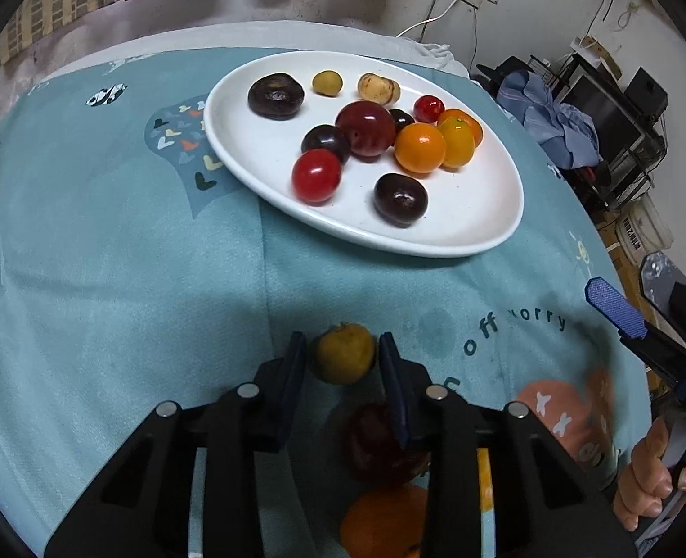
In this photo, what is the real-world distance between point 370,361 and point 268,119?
7.34 inches

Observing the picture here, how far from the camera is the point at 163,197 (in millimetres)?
132

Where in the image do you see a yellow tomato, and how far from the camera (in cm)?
(456, 141), 18.0 cm

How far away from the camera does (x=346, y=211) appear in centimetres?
15.8

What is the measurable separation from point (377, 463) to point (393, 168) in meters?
0.18

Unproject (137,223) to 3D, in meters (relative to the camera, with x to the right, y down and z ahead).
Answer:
(-0.118, -0.031, 0.124)

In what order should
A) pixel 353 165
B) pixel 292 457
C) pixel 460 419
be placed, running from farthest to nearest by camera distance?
1. pixel 353 165
2. pixel 292 457
3. pixel 460 419

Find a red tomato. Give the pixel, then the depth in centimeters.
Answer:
(316, 176), 13.6 centimeters

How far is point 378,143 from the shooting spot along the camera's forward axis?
168mm

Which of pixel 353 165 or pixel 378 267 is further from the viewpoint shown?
pixel 353 165

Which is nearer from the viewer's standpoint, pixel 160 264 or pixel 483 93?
pixel 160 264

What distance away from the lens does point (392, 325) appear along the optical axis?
14.0 cm

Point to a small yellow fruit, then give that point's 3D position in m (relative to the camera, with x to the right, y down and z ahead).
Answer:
(344, 354), at (0.001, 0.030, 0.109)

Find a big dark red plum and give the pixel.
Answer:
(366, 129)

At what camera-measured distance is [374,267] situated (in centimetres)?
15.2

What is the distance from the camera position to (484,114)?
0.27 metres

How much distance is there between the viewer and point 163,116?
0.532ft

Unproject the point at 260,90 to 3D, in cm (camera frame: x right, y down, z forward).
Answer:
(-6.2, -14.2, 16.7)

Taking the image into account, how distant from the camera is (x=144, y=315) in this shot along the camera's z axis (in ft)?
0.36

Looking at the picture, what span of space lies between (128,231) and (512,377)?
0.25 metres

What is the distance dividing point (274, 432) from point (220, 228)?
0.11 m
